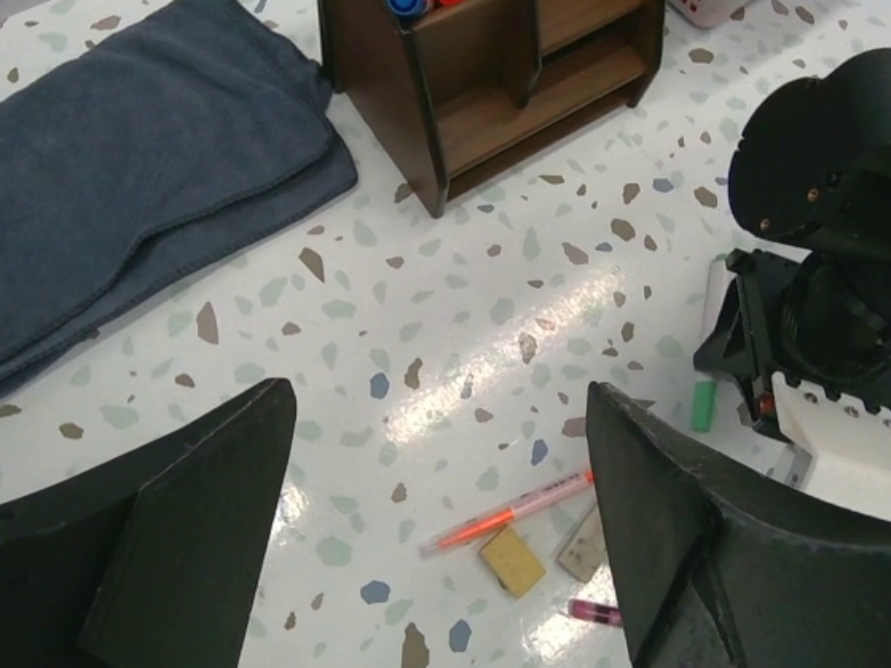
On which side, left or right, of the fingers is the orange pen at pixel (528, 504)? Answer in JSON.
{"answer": "right"}
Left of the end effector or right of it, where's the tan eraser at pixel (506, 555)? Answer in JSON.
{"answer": "right"}
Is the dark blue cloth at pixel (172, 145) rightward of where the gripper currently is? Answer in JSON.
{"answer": false}
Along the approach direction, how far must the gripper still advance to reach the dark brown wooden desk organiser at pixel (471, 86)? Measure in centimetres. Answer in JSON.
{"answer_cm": 28.3}
